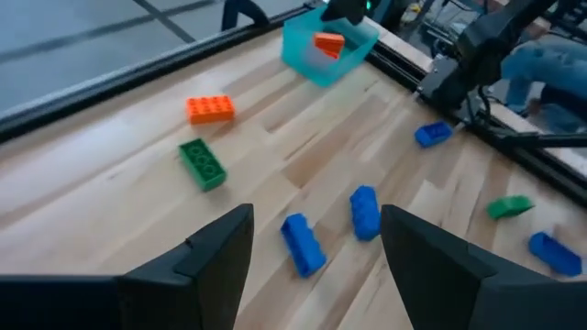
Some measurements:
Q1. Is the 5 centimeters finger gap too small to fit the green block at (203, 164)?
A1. no

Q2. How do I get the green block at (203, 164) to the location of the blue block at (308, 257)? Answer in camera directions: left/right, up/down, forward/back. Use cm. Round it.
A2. 13 centimeters right, 10 centimeters down, 4 centimeters back

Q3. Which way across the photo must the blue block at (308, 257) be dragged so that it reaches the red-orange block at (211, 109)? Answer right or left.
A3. left

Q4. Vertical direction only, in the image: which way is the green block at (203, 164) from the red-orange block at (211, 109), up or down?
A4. down

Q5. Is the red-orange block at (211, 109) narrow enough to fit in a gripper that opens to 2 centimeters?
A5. no

